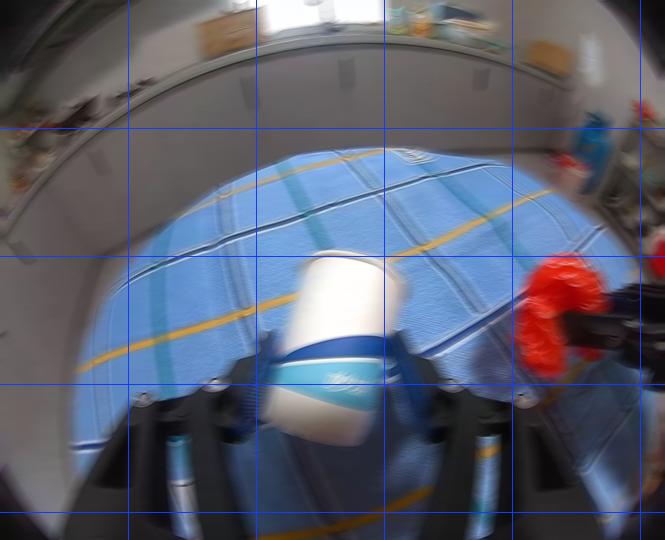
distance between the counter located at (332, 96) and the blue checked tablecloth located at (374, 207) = 103.0 cm
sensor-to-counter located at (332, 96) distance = 95.4 cm
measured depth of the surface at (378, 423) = 12.8 cm
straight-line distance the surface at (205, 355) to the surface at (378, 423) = 12.3 cm
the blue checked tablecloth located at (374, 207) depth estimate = 23.4 cm
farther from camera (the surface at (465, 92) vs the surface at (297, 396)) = the surface at (465, 92)
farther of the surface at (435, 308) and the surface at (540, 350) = the surface at (435, 308)
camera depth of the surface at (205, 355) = 16.0 cm
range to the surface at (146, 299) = 18.5 cm
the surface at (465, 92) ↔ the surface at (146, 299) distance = 162.1 cm
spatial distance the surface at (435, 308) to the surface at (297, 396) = 11.7 cm
